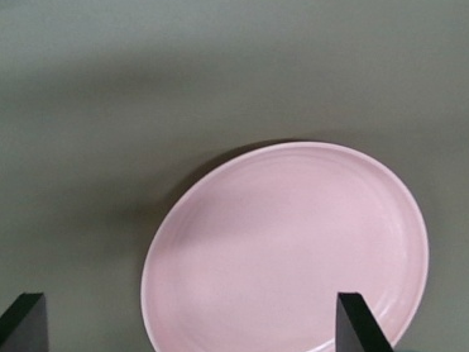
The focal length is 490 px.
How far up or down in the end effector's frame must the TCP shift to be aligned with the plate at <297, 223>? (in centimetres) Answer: down: 2.6 cm
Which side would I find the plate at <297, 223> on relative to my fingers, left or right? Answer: right
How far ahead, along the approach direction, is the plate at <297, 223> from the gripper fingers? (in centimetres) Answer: 17.4 cm
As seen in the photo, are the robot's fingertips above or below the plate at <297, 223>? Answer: below
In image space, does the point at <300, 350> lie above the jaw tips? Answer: no
